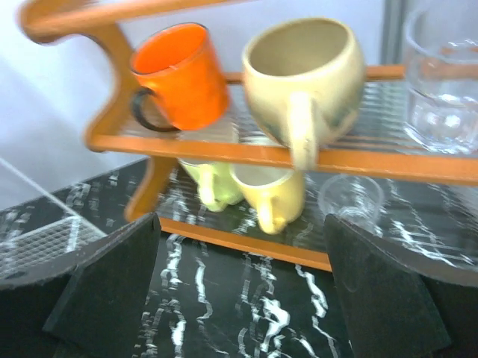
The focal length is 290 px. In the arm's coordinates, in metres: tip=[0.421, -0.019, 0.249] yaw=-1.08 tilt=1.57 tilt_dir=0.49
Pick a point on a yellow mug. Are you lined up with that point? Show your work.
Yellow mug: pixel (274, 190)
Going straight down, the gripper lands at: (302, 330)
Offset right in the picture ≈ 0.000 m
Offset up in the picture ≈ 0.113 m
Picture right, in the arm's axes = (cos(yaw), sin(yaw)) = (cos(-1.08), sin(-1.08)) = (0.471, -0.882)
Picture up, in the arm's axes = (-sin(yaw), cos(yaw)) = (0.882, 0.471)
Move = offset right × picture right + offset up × picture up = 0.000 × (0.471, -0.882) + 0.113 × (0.882, 0.471) = (0.100, 0.053) m
Target = tip + move = (0.421, -0.019) + (0.100, 0.053) = (0.521, 0.034) m
Length of the move = √(0.100² + 0.053²) = 0.113 m
Lined up (within 0.02 m)? 0.113 ≥ 0.02, so no
